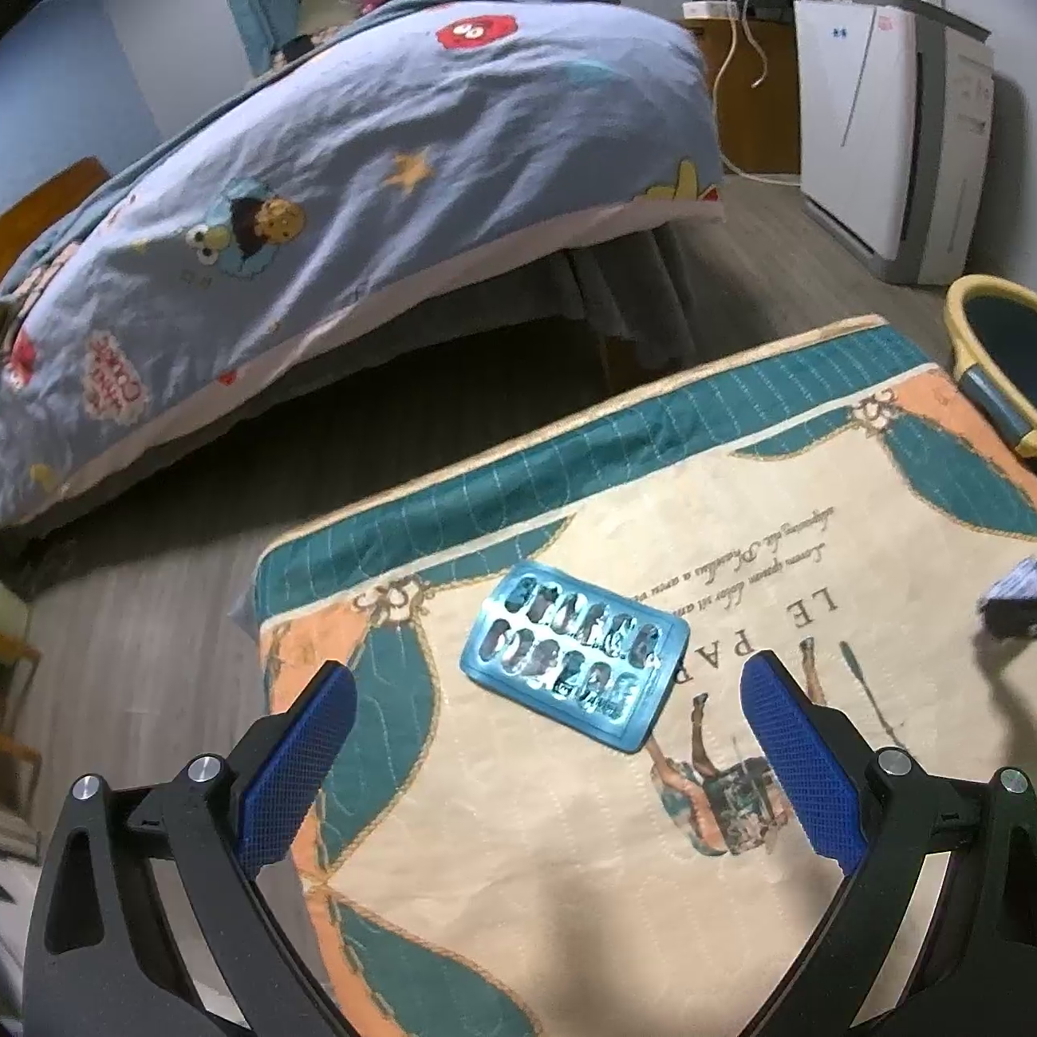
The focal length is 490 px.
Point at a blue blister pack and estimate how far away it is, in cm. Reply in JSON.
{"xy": [579, 653], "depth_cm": 22.2}
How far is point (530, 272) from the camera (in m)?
0.45
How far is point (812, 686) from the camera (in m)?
0.20
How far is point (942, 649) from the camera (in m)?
0.19
